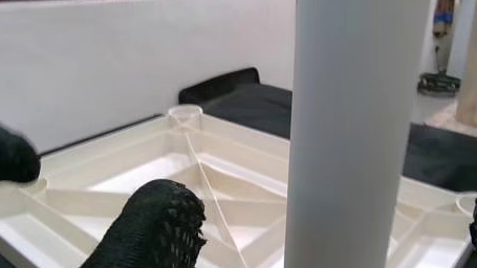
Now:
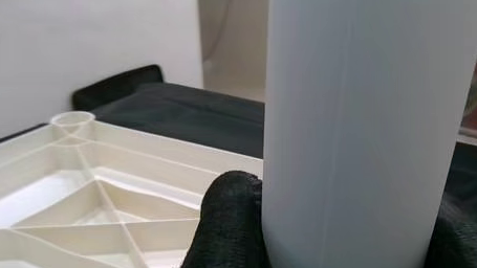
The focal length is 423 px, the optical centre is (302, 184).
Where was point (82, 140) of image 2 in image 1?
[191, 130]
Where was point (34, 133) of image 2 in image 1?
[154, 121]
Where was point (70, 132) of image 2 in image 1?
[182, 122]
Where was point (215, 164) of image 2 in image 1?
hidden
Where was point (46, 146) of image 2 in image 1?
[161, 132]
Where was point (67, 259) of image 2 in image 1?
hidden
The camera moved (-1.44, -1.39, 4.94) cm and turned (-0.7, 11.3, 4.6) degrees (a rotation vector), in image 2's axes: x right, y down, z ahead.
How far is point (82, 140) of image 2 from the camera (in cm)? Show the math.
In image 1: (191, 130)
Lens distortion: small
With the camera's turn undone = (191, 130) rotated by (0.7, -11.3, -4.6) degrees = (91, 134)
Disparity in x = 91 - 82 = 9 px, too small to triangulate
Depth ≈ 51.2 cm
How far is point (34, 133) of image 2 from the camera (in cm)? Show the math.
In image 1: (154, 121)
Lens distortion: too large to triangulate
Depth ≈ 48.7 cm
